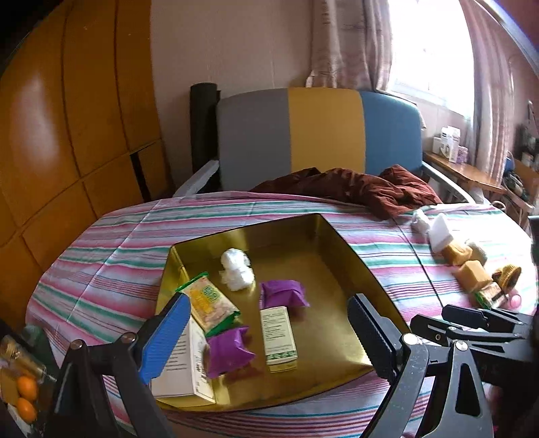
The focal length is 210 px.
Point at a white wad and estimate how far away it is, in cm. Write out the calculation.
Pixel: (236, 270)
Edges: (229, 248), (241, 290)
Span in pixels = sqrt((241 - 229)**2 + (290 - 248)**2) = 44 px
Actual span ~ 6.6 cm
Distance from the camera = focal length * actual span / span in pixels = 210 * 6.6 / 44 = 31.5 cm
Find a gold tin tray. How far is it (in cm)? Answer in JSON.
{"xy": [303, 256], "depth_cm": 36.9}
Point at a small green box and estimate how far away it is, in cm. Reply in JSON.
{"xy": [278, 337], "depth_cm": 20.6}
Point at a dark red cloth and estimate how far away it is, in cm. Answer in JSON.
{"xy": [354, 189], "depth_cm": 48.1}
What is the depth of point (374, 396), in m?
0.160
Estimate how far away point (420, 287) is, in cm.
27.5
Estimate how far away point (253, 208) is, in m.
0.534
